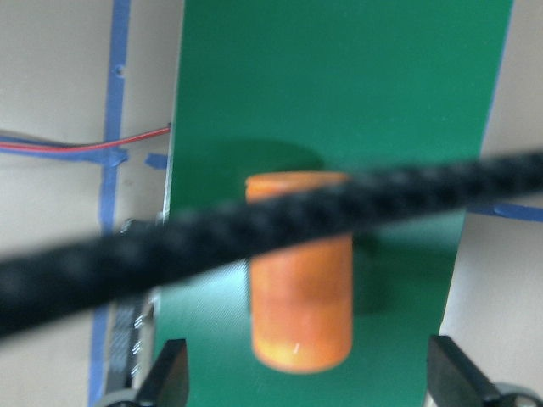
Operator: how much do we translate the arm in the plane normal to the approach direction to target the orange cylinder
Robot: left: 0.000 metres, up: 0.024 metres
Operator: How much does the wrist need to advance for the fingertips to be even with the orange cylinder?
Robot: 0.009 metres
